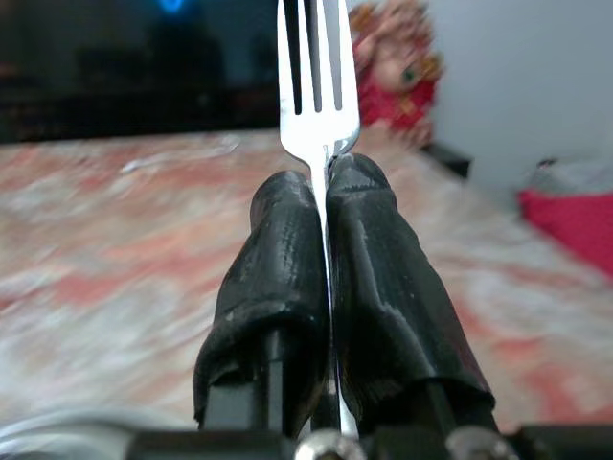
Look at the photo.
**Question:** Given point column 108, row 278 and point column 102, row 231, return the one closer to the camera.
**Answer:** point column 108, row 278

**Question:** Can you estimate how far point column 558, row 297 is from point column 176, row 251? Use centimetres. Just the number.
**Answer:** 35.5

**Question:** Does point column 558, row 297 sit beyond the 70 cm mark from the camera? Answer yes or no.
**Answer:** No

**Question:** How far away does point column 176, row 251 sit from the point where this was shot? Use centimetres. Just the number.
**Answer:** 38.9

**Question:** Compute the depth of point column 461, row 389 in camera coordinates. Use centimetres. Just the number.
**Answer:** 6.5

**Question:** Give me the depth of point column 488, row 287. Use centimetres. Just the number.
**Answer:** 33.8

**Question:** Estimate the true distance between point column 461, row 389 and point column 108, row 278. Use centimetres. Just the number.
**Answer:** 35.0

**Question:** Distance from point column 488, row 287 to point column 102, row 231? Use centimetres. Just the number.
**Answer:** 40.0

